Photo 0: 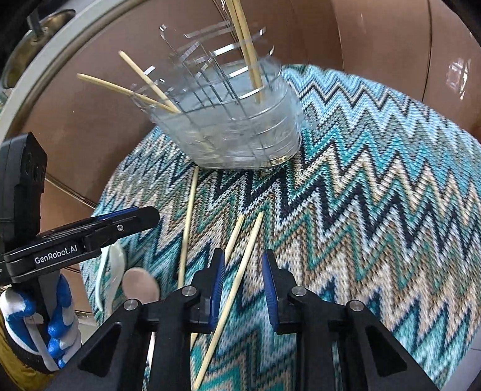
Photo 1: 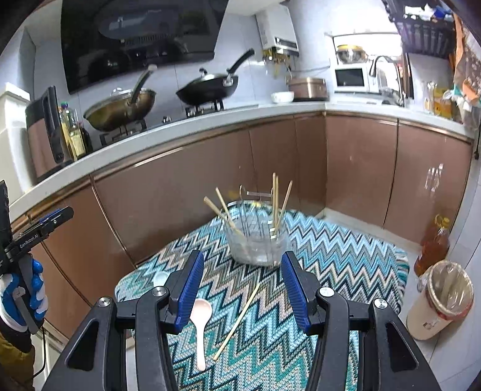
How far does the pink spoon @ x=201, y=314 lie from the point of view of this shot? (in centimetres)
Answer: Looks like 31.9 centimeters.
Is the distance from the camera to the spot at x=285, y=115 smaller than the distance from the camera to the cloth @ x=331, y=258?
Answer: Nope.
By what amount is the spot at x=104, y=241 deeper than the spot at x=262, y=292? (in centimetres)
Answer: I'd say 10.2 centimeters.
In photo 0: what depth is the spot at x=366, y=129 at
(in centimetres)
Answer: Close to 18.1 centimeters.
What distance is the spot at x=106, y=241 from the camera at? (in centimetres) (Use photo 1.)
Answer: Estimated at 47.2 centimeters.
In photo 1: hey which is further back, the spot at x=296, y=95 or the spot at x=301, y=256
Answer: The spot at x=296, y=95, by depth.
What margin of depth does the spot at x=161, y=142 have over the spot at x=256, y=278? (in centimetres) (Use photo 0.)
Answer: About 16.7 centimeters further away.
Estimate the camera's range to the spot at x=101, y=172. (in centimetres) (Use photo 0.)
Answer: 37.0 centimeters, roughly.
